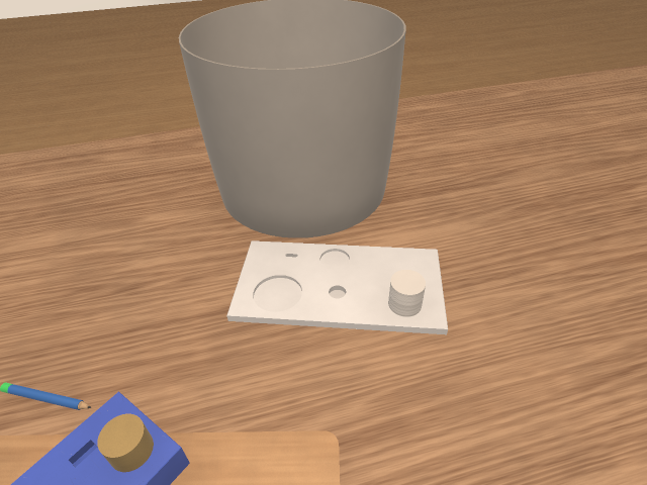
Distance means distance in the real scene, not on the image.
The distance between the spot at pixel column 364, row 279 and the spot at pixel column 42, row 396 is 30 cm.
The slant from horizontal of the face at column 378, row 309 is 0°.
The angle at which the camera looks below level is 42°.
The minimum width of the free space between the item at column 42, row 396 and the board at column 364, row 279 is 13 cm.
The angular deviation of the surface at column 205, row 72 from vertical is 0°.
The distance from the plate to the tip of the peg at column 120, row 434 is 2 cm.
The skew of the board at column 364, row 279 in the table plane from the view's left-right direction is 6°.
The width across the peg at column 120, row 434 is 3 cm.
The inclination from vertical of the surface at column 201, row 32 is 0°.
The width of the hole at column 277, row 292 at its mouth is 5 cm.
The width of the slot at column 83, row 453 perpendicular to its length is 1 cm.
